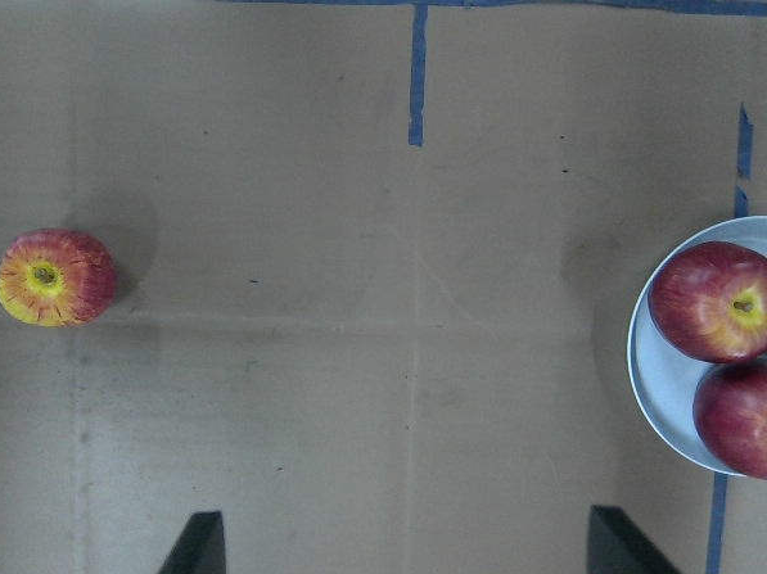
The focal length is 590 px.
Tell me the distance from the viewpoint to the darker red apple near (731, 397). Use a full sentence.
The darker red apple near (731, 397) is at a depth of 38.3 cm.
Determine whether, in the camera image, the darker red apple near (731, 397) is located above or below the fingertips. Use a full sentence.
The darker red apple near (731, 397) appears above the fingertips in the camera image.
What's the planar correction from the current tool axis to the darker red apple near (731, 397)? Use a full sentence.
To line the gripper up with the darker red apple near (731, 397) in its own frame, it should move 22.9 cm right and 2.0 cm down.
